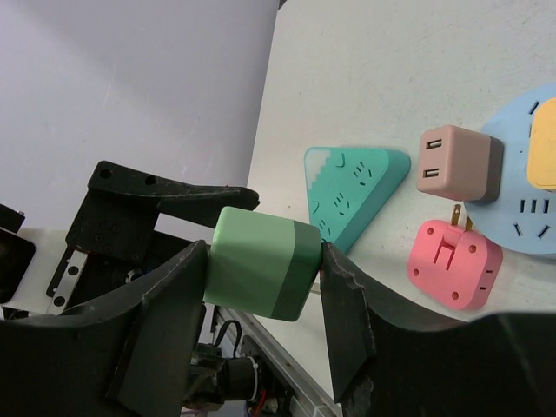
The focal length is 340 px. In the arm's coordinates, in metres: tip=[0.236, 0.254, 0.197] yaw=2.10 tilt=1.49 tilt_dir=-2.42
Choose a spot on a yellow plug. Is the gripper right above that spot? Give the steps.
Yellow plug: pixel (541, 165)
Spot straight below the gripper: (525, 294)
Gap right in the image ~ 0.065 m
Gap up in the image ~ 0.036 m
Image right, in the arm's axes = (cos(yaw), sin(yaw)) = (cos(2.10), sin(2.10)) = (-0.505, 0.863)
Image up, in the arm's axes = (-sin(yaw), cos(yaw)) = (-0.863, -0.505)
Move = gap right * image right + gap up * image up = 0.065 * (-0.505, 0.863) + 0.036 * (-0.863, -0.505) = (-0.064, 0.038) m
Goal = tip + move = (0.236, 0.254) + (-0.064, 0.038) = (0.172, 0.292) m
Length of the move = sqrt((-0.064)**2 + 0.038**2) = 0.074 m
Lined up (within 0.02 m)? 0.074 >= 0.02, so no
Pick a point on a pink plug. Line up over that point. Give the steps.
Pink plug: pixel (454, 264)
Spot straight below the gripper: (525, 294)
Gap right in the image ~ -0.031 m
Gap up in the image ~ 0.028 m
Image right, in the arm's axes = (cos(yaw), sin(yaw)) = (cos(2.10), sin(2.10)) = (-0.505, 0.863)
Image up, in the arm's axes = (-sin(yaw), cos(yaw)) = (-0.863, -0.505)
Move = gap right * image right + gap up * image up = -0.031 * (-0.505, 0.863) + 0.028 * (-0.863, -0.505) = (-0.009, -0.041) m
Goal = tip + move = (0.236, 0.254) + (-0.009, -0.041) = (0.227, 0.213) m
Length of the move = sqrt((-0.009)**2 + (-0.041)**2) = 0.042 m
Lined up to begin with (within 0.02 m)? 0.042 >= 0.02, so no
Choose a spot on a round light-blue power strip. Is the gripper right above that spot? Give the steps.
Round light-blue power strip: pixel (518, 221)
Spot straight below the gripper: (525, 294)
Gap right in the image ~ 0.026 m, ignoring height (the point only appears left of the landing spot because of the viewpoint)
Gap up in the image ~ 0.033 m
Image right, in the arm's axes = (cos(yaw), sin(yaw)) = (cos(2.10), sin(2.10)) = (-0.505, 0.863)
Image up, in the arm's axes = (-sin(yaw), cos(yaw)) = (-0.863, -0.505)
Move = gap right * image right + gap up * image up = 0.026 * (-0.505, 0.863) + 0.033 * (-0.863, -0.505) = (-0.042, 0.006) m
Goal = tip + move = (0.236, 0.254) + (-0.042, 0.006) = (0.194, 0.260) m
Length of the move = sqrt((-0.042)**2 + 0.006**2) = 0.042 m
Lined up (within 0.02 m)? 0.042 >= 0.02, so no
